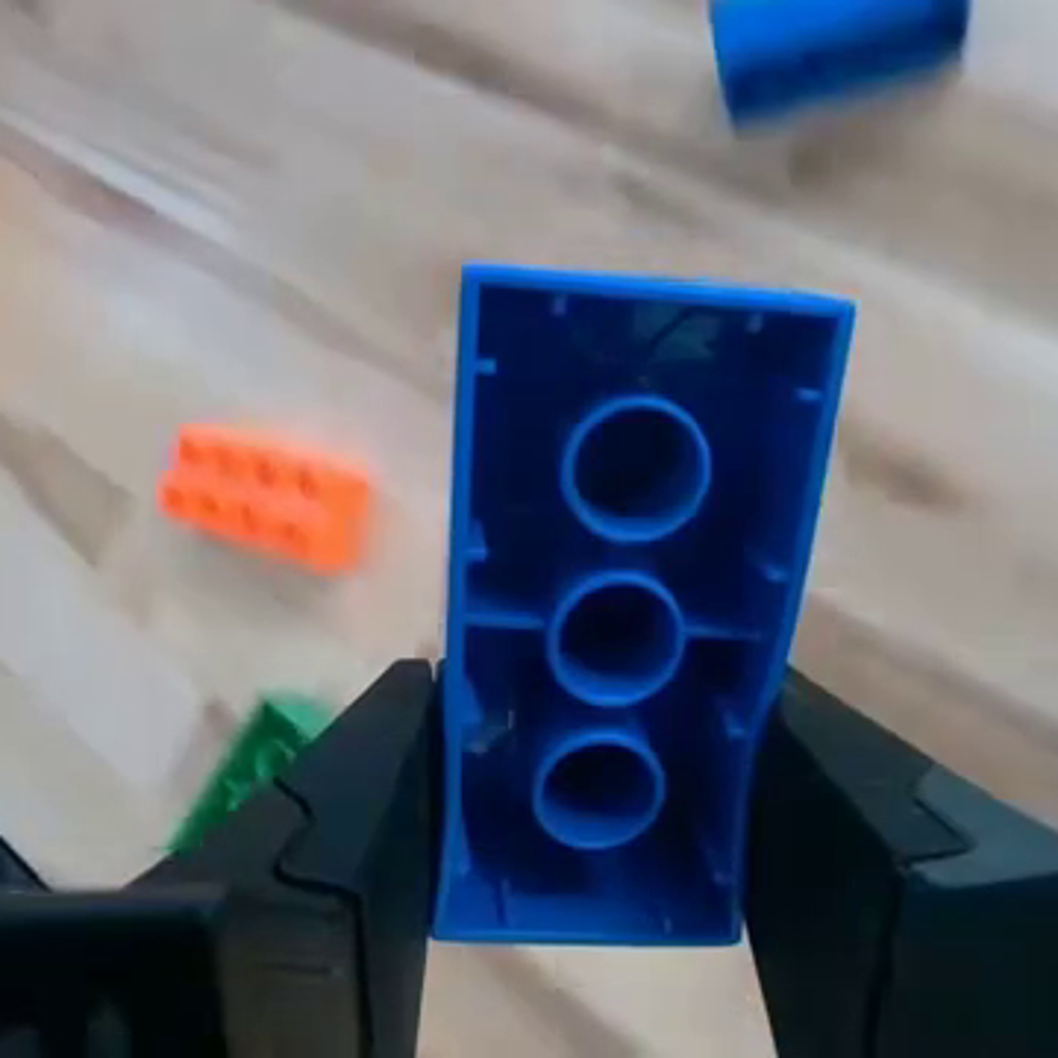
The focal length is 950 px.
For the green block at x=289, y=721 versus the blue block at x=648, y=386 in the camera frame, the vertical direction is down.
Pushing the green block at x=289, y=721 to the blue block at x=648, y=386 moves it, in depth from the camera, closer
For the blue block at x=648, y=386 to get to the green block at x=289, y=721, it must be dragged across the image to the left.
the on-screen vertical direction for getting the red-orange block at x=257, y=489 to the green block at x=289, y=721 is down
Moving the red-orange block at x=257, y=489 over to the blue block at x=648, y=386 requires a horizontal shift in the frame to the right.
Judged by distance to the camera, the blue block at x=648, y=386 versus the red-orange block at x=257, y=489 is closer.
